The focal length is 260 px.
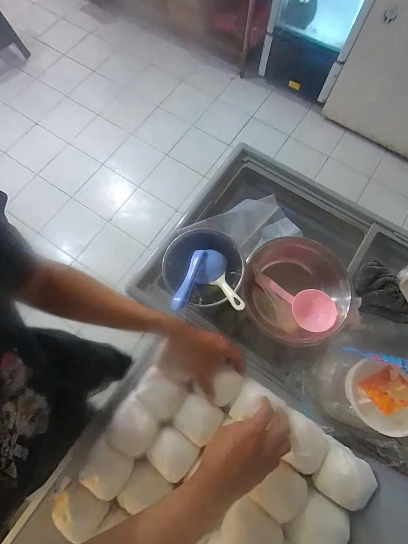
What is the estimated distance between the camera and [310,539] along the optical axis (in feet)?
1.30

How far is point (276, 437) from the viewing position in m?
0.38

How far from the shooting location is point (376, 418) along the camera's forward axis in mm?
451

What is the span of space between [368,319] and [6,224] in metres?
1.10

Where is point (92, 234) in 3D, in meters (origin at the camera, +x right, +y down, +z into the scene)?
(-0.690, -0.235, 1.629)

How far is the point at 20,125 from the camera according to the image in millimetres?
1784

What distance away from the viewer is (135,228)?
159.5 centimetres

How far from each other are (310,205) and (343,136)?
129.9 centimetres

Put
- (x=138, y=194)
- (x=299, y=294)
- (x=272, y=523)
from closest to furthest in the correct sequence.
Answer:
1. (x=272, y=523)
2. (x=299, y=294)
3. (x=138, y=194)

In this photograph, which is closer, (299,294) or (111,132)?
(299,294)

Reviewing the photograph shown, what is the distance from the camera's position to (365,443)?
497 millimetres

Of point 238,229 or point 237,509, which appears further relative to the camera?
point 238,229

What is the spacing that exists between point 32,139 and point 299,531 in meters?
2.29

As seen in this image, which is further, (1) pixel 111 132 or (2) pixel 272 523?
(1) pixel 111 132

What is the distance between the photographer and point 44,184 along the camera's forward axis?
173.0 centimetres

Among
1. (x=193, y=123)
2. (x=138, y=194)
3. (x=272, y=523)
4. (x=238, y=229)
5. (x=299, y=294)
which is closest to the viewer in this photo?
(x=272, y=523)

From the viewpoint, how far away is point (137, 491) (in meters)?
0.45

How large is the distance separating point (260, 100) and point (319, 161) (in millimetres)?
605

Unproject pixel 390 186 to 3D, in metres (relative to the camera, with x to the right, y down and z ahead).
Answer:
(1.185, -0.541, 1.669)

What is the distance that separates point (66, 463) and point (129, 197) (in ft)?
4.57

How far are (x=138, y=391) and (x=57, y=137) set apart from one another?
74.90 inches

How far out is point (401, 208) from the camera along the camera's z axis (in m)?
1.64

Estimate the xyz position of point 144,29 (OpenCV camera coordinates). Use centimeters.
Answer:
(-42.0, -171.9, 185.9)
